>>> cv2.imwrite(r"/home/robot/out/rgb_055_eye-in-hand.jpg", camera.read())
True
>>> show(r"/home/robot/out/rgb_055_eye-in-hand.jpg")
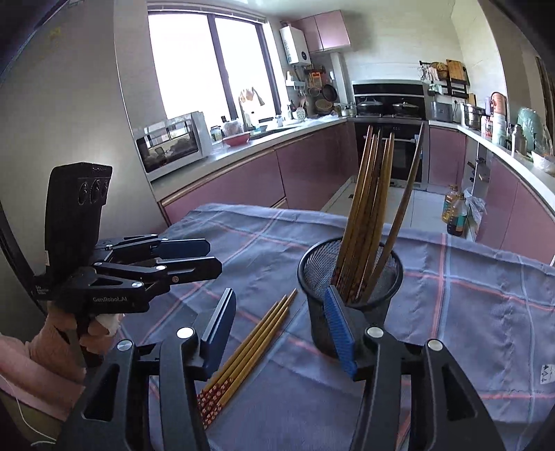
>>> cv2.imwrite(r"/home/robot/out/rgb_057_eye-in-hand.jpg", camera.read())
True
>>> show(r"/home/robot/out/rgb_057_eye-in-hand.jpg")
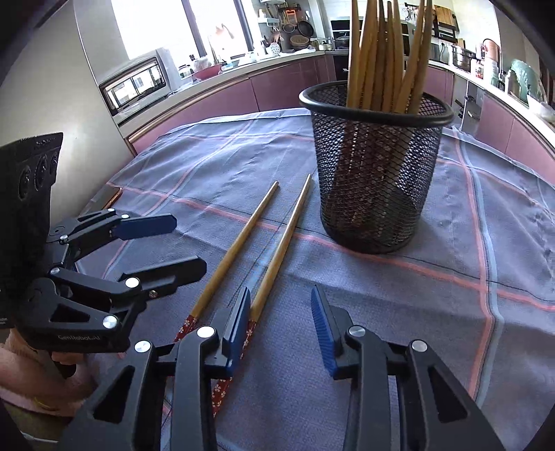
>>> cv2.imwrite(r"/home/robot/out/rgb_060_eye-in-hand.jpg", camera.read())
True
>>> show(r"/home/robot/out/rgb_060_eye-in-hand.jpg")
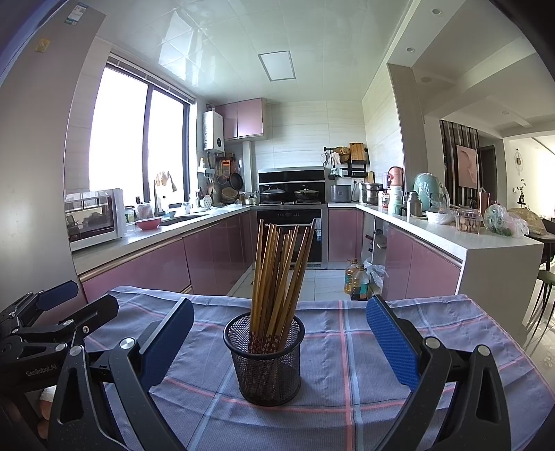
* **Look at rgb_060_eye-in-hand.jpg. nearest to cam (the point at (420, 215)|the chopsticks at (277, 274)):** The chopsticks at (277, 274).
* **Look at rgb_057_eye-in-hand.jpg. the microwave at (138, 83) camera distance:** 54.8 centimetres.
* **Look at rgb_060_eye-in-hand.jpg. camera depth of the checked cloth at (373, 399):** 18.7 centimetres.
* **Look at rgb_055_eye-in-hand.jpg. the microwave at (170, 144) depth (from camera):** 80.5 centimetres.
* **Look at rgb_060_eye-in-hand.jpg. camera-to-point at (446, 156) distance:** 240.6 centimetres.
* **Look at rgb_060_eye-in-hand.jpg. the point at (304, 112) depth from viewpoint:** 264.6 centimetres.
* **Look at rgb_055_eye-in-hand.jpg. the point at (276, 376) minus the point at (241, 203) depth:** -81.8 centimetres.
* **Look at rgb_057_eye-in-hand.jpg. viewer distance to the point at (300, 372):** 10.0 centimetres.
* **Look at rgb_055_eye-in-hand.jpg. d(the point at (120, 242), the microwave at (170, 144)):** 83.3 centimetres.
